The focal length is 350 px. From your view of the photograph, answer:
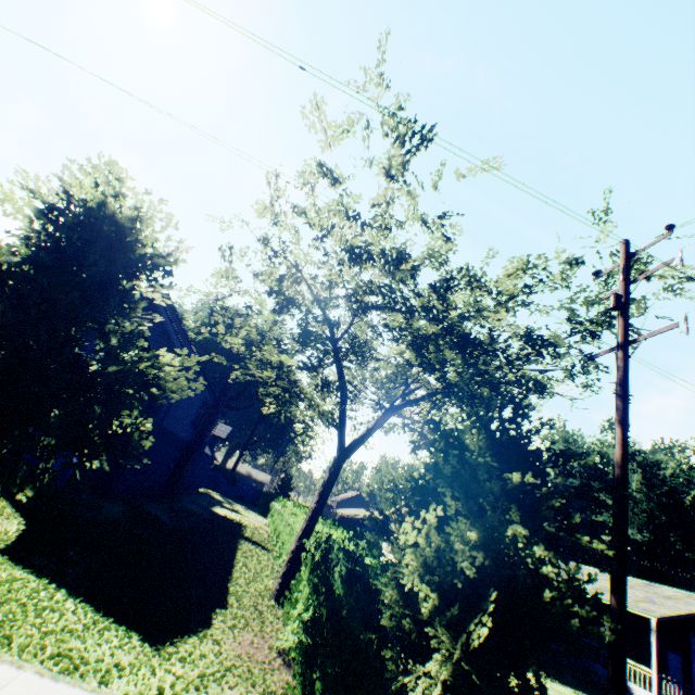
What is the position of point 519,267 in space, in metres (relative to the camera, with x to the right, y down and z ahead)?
(5.79, -2.69, 11.70)

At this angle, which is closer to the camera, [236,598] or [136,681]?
[136,681]

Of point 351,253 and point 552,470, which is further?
point 552,470

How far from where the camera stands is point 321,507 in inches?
498

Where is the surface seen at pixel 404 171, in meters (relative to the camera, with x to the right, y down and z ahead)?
(1.31, -4.06, 8.00)

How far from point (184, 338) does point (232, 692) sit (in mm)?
14005

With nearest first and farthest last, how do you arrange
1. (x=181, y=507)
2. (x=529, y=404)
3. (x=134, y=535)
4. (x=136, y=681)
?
1. (x=529, y=404)
2. (x=136, y=681)
3. (x=134, y=535)
4. (x=181, y=507)

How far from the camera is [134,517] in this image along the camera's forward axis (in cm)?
1362

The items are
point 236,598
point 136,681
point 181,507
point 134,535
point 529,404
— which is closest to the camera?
point 529,404

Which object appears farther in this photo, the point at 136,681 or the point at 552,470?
the point at 552,470

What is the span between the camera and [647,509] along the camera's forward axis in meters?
57.8

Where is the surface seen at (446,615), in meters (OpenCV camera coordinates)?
(1.20, 3.23, 4.19)

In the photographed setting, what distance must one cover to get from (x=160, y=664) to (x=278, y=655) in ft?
10.6

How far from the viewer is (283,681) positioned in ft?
26.6

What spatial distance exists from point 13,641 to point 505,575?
8002mm

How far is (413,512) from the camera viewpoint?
5.80 m

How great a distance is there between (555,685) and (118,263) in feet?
73.2

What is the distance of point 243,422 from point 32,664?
66661 millimetres

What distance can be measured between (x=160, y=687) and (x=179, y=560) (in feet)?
19.4

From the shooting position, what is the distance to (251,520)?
1166 inches

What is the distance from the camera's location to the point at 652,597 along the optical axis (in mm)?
20812

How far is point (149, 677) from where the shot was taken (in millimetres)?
6379

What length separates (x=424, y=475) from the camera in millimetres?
5633
